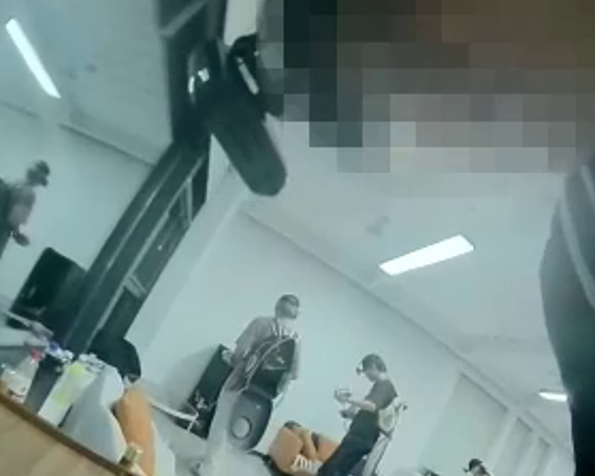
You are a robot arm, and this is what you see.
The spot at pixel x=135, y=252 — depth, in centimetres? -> 193.4 centimetres
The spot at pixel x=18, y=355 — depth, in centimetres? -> 99.0 centimetres
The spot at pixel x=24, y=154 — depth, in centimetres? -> 397.1 centimetres
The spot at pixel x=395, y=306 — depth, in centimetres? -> 472.5 centimetres
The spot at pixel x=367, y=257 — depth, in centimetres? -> 418.6 centimetres
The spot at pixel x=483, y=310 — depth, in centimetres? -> 376.3 centimetres
